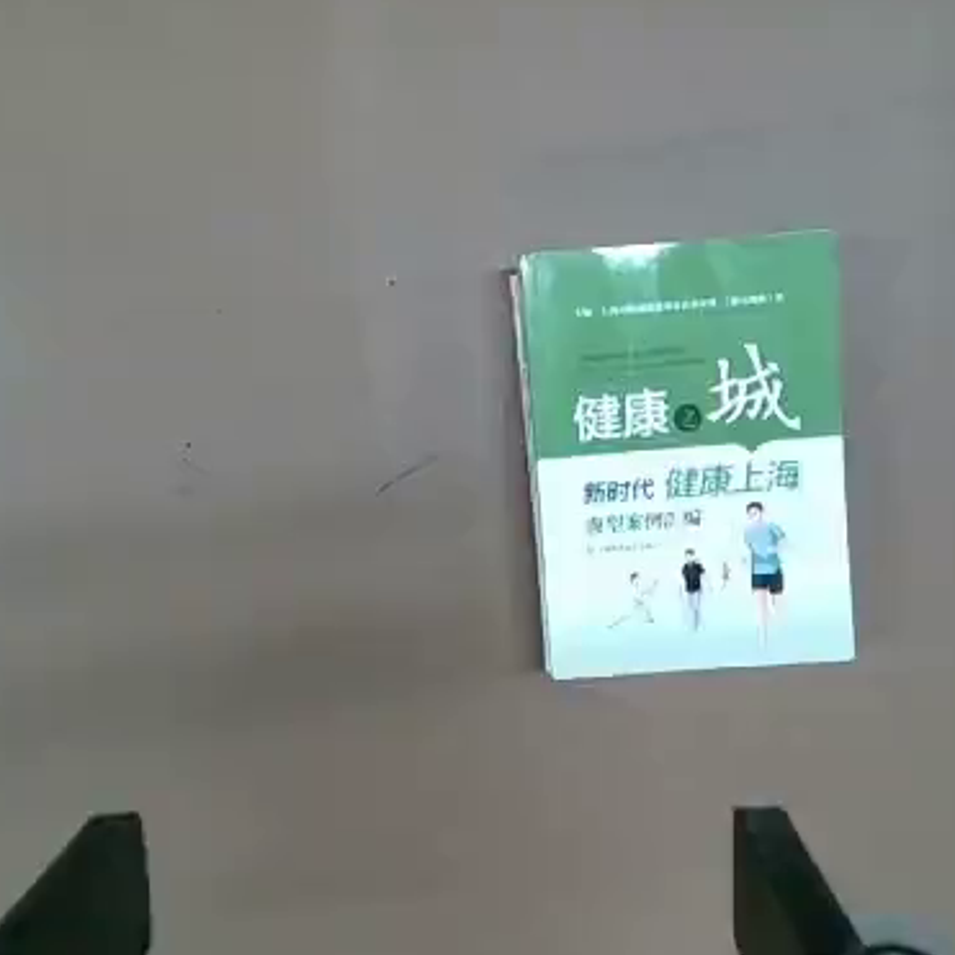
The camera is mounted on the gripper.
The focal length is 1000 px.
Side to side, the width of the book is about 17 centimeters.
